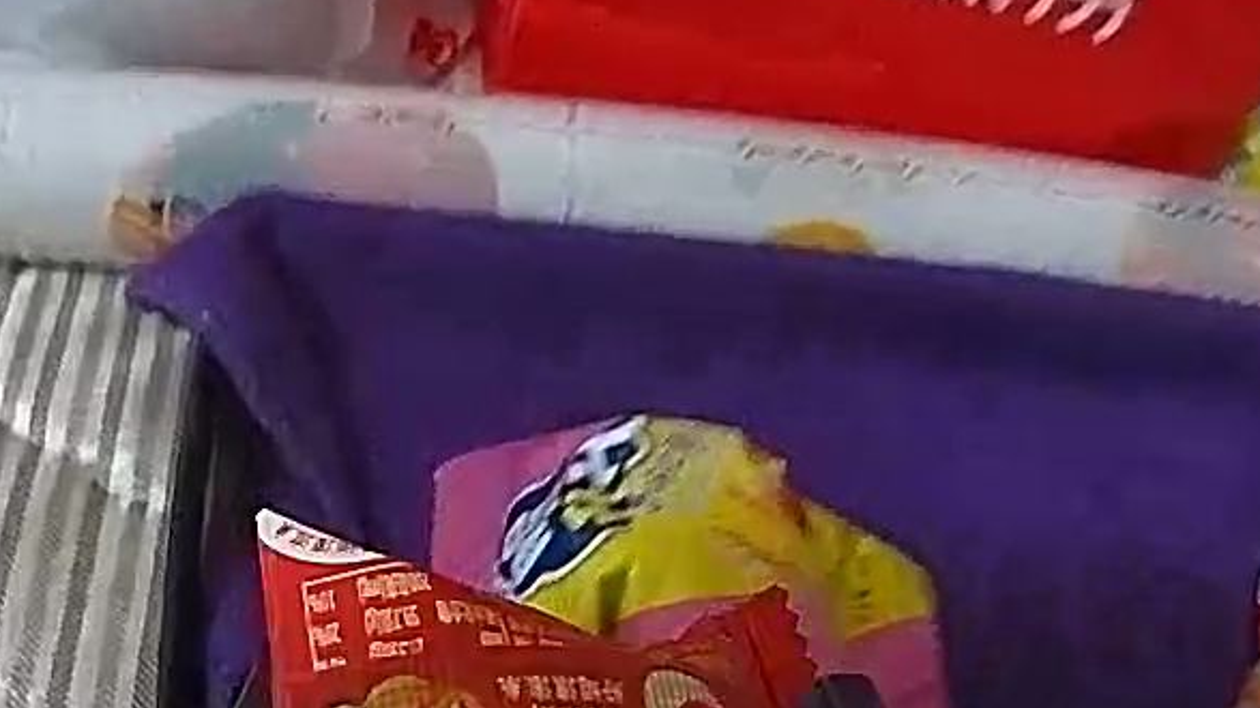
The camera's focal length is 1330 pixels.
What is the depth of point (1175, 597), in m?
0.287
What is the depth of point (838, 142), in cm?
30.8
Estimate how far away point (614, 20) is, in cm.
33.0
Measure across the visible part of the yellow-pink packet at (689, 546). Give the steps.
Physical span ≈ 10.1 cm
Edges: (477, 453), (943, 657)
Apparent span = √((943 - 477)² + (657 - 453)²) = 509 px
